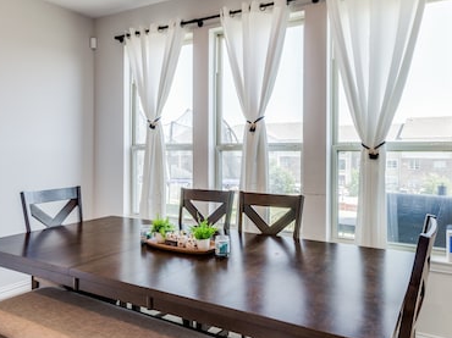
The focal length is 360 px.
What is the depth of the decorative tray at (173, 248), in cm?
188.0
